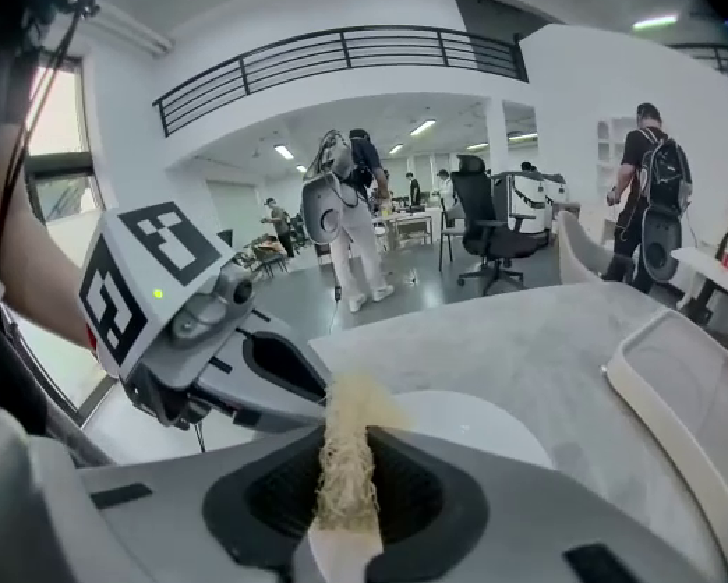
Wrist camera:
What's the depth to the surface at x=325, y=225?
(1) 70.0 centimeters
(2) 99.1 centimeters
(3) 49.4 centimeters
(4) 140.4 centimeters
(4) 140.4 centimeters
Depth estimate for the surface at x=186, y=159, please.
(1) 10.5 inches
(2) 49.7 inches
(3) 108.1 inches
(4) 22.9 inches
(3) 108.1 inches
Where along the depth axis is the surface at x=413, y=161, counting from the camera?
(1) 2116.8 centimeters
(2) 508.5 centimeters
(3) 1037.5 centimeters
(2) 508.5 centimeters
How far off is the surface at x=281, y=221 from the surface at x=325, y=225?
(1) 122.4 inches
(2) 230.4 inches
(1) 122.4 inches
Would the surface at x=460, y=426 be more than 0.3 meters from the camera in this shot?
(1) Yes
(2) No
(2) No
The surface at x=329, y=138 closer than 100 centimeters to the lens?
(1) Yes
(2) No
(2) No
